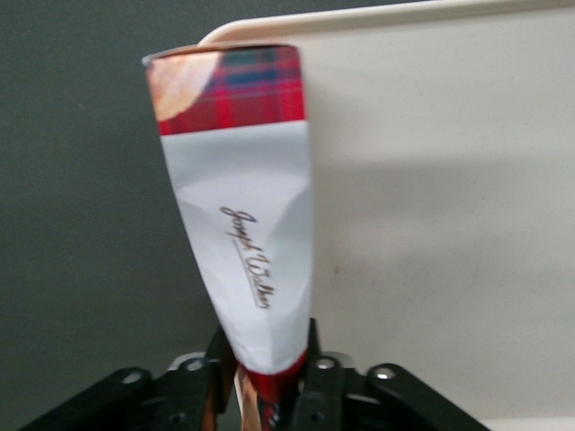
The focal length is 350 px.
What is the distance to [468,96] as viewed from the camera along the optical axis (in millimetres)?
147

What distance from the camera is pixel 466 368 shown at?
0.200 m

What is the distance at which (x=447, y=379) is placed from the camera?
0.204 metres

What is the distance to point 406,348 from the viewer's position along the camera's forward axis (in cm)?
19.6

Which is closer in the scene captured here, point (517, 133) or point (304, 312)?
point (304, 312)

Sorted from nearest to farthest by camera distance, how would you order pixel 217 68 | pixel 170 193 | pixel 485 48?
pixel 217 68, pixel 485 48, pixel 170 193

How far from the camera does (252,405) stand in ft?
0.557

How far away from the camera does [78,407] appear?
9.5 centimetres

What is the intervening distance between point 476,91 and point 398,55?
0.037m

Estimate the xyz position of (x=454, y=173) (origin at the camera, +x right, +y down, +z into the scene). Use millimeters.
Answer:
(75, -21, 159)

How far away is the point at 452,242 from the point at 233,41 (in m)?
0.136

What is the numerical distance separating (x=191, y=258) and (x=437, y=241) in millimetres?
124

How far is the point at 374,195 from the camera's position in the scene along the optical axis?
0.164m

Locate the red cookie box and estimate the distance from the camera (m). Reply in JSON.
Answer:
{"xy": [241, 224], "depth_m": 0.099}

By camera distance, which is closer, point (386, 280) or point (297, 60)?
point (297, 60)

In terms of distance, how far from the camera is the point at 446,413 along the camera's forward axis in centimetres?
8.9

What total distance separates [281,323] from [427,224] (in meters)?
0.097

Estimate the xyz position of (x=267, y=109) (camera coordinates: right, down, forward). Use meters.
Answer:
(-0.006, -0.029, 0.090)
